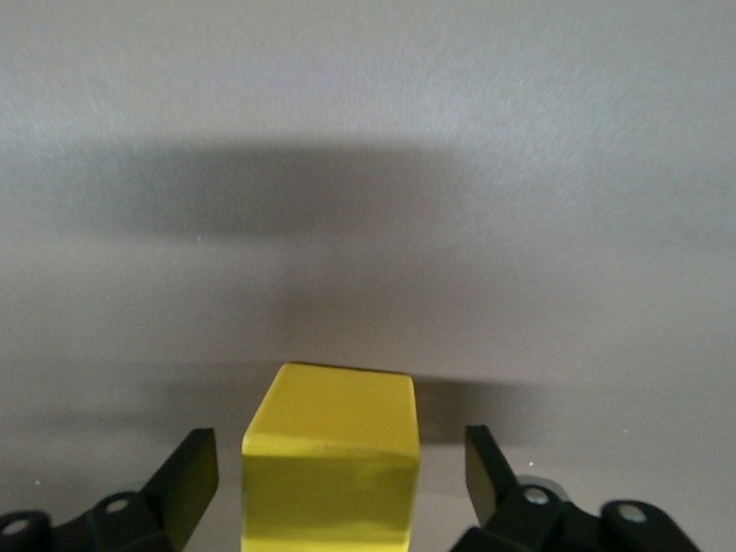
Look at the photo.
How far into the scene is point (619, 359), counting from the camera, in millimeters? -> 167 millimeters.
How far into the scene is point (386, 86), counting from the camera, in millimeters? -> 149 millimeters.
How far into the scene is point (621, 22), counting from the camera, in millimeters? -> 141 millimeters.
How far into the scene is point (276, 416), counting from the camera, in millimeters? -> 139 millimeters.
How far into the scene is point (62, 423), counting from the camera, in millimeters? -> 185 millimeters.
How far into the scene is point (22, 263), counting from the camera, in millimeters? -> 169 millimeters.
